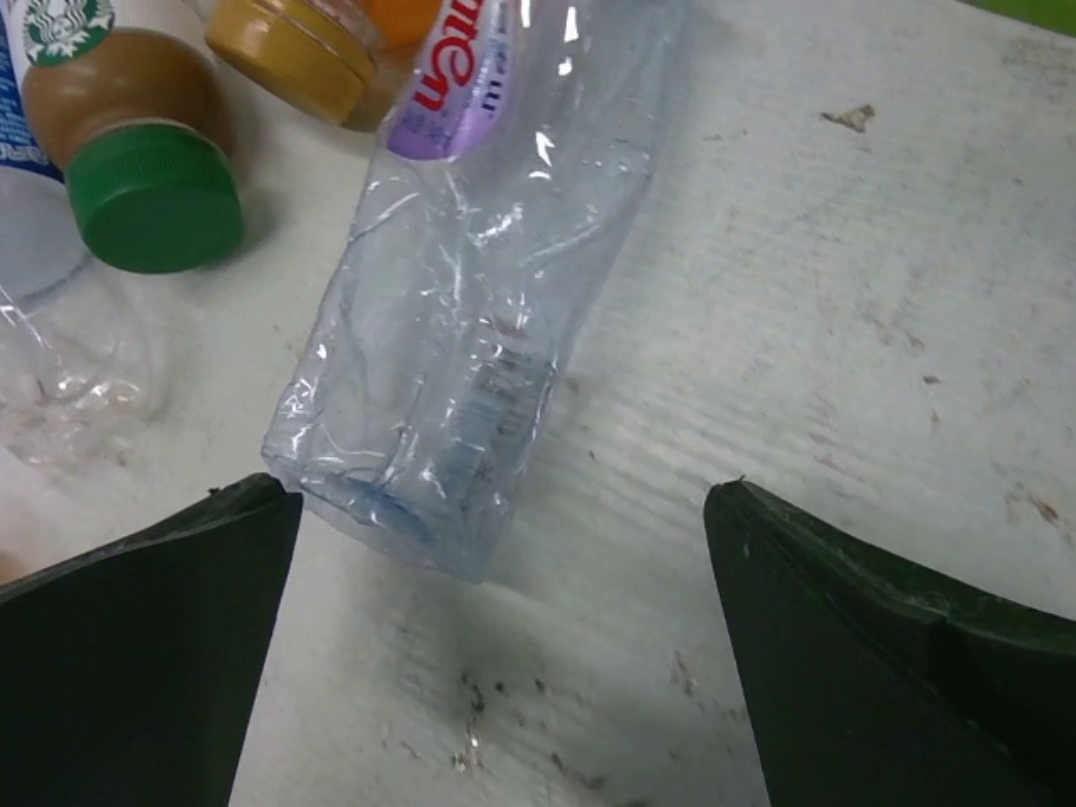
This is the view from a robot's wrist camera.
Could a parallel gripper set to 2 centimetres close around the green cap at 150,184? Nope
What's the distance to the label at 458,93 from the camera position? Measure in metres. 0.159 metres
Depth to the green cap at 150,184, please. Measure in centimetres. 17.7 centimetres
